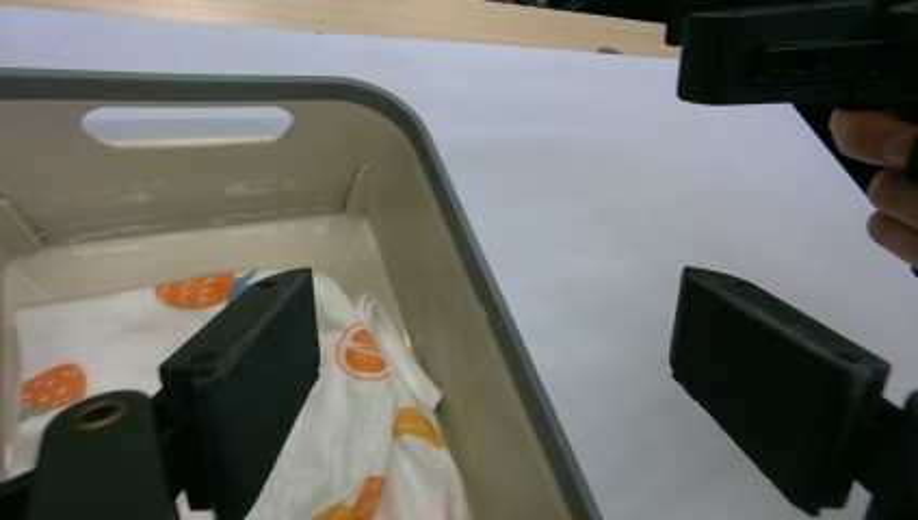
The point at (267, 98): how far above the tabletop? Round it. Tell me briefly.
Its height is 8 centimeters.
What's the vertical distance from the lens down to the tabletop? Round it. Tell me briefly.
It's 25 centimeters up.
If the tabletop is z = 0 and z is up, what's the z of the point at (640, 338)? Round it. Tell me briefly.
It's 0 centimeters up.
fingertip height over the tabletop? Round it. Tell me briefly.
I'd estimate 16 centimeters.
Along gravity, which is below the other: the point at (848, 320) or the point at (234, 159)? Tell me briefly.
It's the point at (848, 320).
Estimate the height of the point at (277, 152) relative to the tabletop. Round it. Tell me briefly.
Its height is 5 centimeters.
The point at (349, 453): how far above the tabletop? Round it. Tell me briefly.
Its height is 3 centimeters.
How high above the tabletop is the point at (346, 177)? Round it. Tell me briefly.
Its height is 3 centimeters.
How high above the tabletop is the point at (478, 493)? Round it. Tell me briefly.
It's 2 centimeters up.
